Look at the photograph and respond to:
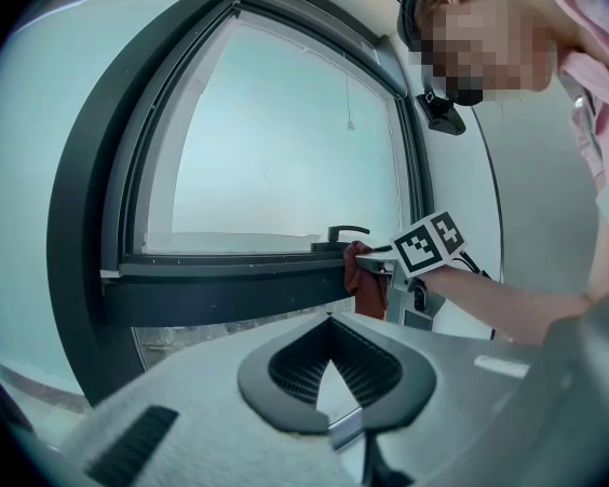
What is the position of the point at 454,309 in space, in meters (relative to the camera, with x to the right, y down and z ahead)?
(0.593, 0.281, 0.479)

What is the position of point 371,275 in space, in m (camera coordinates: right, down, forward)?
(0.131, 0.065, 0.300)

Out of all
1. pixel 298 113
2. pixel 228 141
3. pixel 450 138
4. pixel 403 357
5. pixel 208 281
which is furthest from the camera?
pixel 450 138

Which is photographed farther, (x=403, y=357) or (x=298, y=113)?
(x=298, y=113)

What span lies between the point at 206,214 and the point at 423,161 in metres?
0.765

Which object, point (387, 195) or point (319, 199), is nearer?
point (319, 199)

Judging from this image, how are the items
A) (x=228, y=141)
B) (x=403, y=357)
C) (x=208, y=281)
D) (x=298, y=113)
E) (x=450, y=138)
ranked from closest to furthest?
(x=403, y=357) < (x=208, y=281) < (x=228, y=141) < (x=298, y=113) < (x=450, y=138)

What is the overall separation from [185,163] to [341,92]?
1.758 ft

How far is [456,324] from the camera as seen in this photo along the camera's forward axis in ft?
1.529

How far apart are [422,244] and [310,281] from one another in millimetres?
205

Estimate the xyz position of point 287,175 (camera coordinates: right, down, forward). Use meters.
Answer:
(-0.040, -0.154, 0.354)

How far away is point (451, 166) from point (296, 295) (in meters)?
0.749

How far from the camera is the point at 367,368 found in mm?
71

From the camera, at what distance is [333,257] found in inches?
13.29

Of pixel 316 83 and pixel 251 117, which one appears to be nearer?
pixel 251 117

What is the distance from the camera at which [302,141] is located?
367 millimetres

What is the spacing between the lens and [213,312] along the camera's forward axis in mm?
230

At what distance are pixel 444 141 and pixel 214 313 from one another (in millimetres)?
936

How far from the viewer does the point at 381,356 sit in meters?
0.063

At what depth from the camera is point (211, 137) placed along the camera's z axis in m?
0.273

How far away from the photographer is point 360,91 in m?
0.466

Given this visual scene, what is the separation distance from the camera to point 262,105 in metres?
0.313

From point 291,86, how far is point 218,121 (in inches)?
9.17
